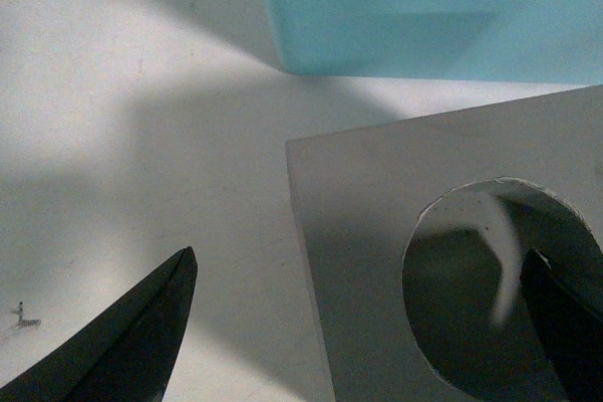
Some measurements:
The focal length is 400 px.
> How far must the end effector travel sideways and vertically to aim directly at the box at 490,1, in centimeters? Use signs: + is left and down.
-4.5, -5.3
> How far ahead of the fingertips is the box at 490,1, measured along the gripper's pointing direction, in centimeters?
5.5
